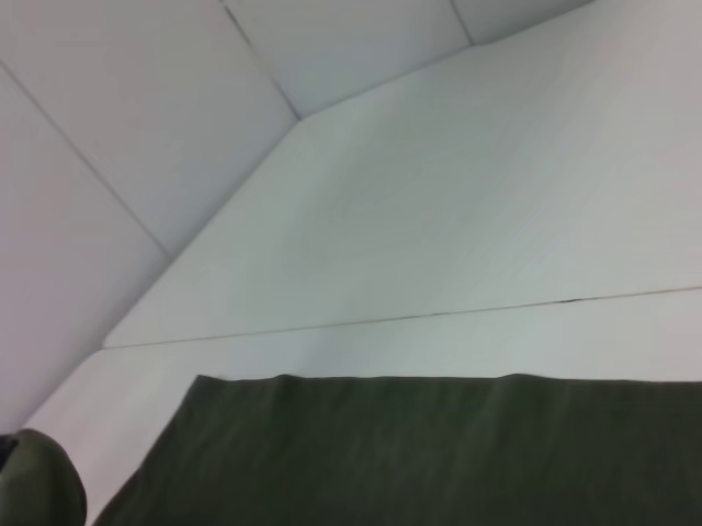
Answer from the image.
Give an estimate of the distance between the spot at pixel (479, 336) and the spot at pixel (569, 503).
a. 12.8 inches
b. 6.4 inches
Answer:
b
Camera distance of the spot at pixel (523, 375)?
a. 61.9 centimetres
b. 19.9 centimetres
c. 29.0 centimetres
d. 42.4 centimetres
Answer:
d
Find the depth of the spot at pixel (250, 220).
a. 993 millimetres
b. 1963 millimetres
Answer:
a
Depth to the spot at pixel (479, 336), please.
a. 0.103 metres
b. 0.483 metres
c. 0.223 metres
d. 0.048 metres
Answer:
b
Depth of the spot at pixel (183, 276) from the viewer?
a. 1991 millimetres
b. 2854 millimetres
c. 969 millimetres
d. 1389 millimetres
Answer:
c
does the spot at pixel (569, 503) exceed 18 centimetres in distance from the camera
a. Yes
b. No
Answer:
a
